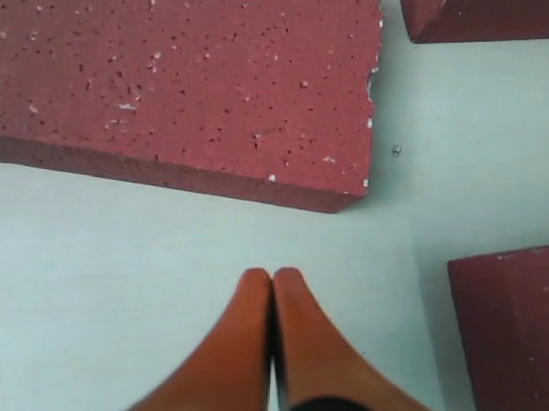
Prompt: Which is farther out, the loose brick at (171, 77) or the surface at (29, 173)?
Response: surface at (29, 173)

Prompt: Guess how far the surface at (149, 214) is from the lens. I need it in mm. Number only.
Response: 233

Prompt: Which has the lower depth value, the surface at (388, 81) or the surface at (172, 105)?
Response: surface at (172, 105)

Prompt: Which is nearer in depth, the surface at (415, 177) or the surface at (22, 206)?
Response: surface at (22, 206)

Prompt: What depth does the camera see the surface at (242, 287) at, in mm? Number only.
Response: 105

